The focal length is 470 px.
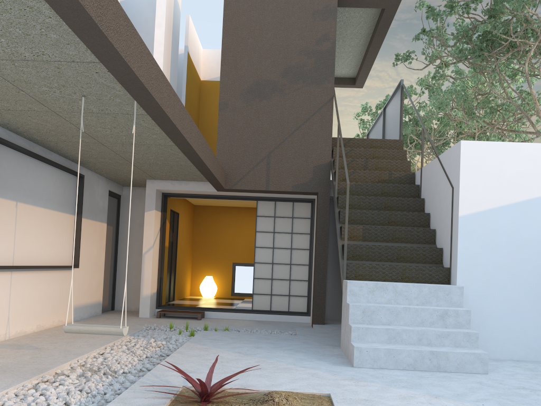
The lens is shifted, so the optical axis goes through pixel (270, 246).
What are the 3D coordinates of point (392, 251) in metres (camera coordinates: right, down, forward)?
(1.38, 0.05, 5.26)

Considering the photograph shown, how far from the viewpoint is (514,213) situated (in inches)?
190

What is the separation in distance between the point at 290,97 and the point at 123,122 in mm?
3411

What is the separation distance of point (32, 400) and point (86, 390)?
0.36m

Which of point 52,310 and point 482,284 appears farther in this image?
point 52,310

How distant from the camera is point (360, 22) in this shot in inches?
323

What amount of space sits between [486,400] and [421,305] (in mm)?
1547

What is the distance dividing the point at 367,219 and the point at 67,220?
3.92 metres

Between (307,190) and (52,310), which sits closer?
(52,310)

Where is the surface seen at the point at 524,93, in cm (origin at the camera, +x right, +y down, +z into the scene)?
(414, -250, 759)

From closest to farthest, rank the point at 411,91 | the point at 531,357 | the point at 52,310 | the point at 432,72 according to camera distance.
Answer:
the point at 531,357, the point at 52,310, the point at 411,91, the point at 432,72

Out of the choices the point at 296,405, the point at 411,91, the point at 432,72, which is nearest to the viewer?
the point at 296,405

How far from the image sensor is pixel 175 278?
29.6ft

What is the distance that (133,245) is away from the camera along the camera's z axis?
27.0 ft

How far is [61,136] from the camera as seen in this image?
498 cm

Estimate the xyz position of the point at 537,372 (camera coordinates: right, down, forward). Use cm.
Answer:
(239, 113, 418)

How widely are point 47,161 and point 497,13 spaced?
630 cm

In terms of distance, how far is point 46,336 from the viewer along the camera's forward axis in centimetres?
526

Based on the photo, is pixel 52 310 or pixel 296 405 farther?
pixel 52 310

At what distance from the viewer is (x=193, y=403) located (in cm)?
291

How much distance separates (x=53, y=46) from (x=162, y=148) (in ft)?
8.16

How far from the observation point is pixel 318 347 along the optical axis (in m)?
4.98

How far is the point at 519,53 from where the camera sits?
6906mm
